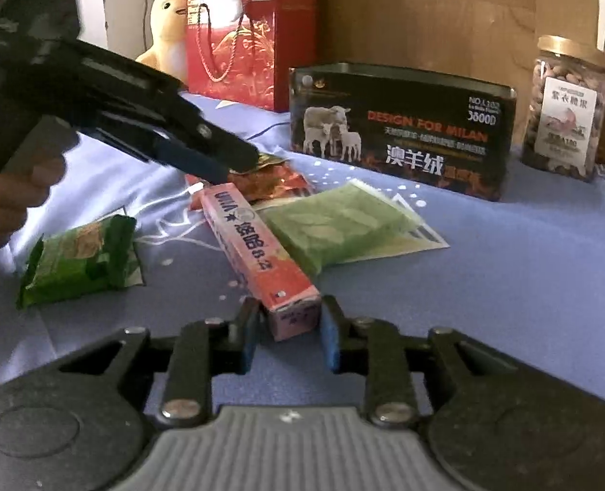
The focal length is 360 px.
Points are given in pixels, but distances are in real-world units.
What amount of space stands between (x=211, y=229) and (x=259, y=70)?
1.105 ft

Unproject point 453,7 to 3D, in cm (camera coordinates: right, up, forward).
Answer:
(20.9, 31.4, 37.4)

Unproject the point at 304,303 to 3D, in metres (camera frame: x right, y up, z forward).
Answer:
(0.001, -0.022, 0.134)

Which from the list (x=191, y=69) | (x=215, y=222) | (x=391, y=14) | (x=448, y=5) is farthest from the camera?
(x=191, y=69)

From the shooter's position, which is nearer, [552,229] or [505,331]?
[505,331]

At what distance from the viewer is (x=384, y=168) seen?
0.974ft

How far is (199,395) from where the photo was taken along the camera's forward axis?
62 mm

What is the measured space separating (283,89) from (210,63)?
0.143 meters

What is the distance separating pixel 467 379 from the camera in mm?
65

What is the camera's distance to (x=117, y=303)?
0.574 ft

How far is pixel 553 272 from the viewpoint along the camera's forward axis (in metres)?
0.180

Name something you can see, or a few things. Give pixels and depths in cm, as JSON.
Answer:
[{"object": "red gift bag", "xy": [248, 41], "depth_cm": 44.9}, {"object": "green biscuit pack", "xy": [80, 258], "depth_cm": 17.6}, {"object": "long pink box", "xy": [256, 244], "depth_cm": 17.6}, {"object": "blue cloth", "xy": [514, 277], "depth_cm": 18.0}, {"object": "open black tin", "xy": [402, 124], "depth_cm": 26.9}, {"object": "nut jar", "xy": [566, 108], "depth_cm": 28.2}]

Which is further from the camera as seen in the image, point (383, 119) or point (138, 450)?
point (383, 119)

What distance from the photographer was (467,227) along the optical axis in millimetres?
223

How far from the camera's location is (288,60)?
461 mm

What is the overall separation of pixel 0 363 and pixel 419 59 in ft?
1.844

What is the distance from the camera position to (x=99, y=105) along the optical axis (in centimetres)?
14.6
